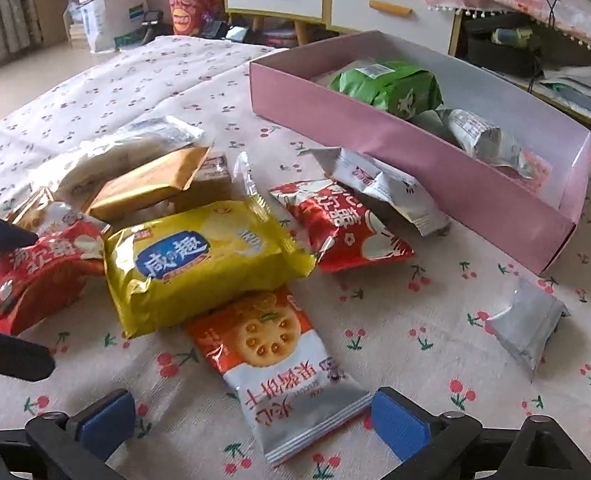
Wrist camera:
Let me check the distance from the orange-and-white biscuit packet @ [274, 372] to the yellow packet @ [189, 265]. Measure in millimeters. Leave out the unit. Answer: 58
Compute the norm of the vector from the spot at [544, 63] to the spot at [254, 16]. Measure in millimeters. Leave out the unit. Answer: 942
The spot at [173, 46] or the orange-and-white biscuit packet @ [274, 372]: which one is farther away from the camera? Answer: spot at [173, 46]
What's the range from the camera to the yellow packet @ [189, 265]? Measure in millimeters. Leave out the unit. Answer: 167
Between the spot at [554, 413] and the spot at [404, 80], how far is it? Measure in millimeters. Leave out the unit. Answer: 250
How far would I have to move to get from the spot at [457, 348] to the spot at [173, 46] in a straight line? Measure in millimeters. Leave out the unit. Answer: 511
